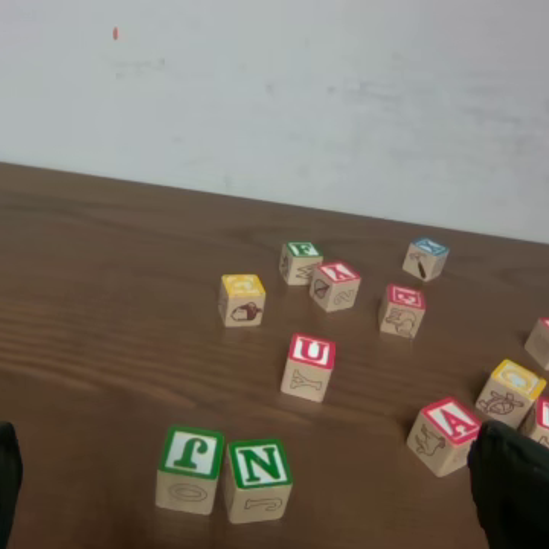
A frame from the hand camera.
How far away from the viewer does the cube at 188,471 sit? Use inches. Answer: ~9.6 inches.
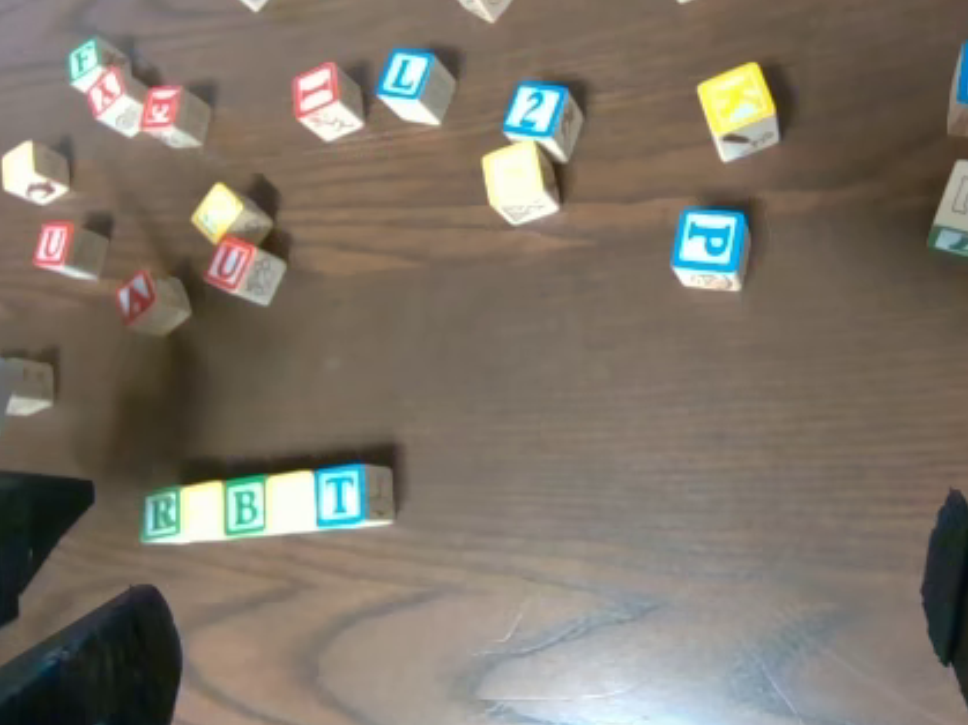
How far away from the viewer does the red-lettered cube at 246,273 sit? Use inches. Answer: ~17.3 inches.
